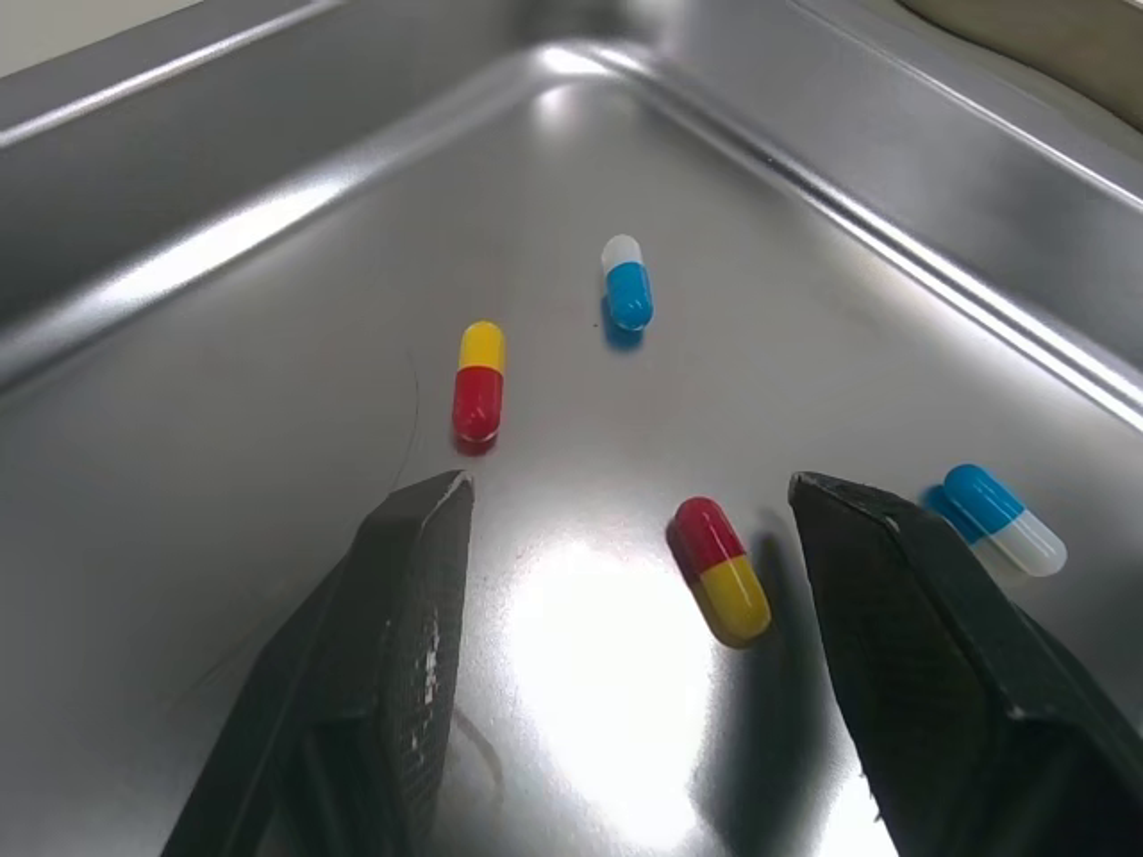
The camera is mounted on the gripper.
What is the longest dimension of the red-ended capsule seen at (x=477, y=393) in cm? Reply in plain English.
At full length, the red-ended capsule seen at (x=477, y=393) measures close to 2.0 cm.
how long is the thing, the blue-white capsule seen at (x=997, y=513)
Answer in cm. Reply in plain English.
The true length of the blue-white capsule seen at (x=997, y=513), not its pixel size, is 2.1 cm.
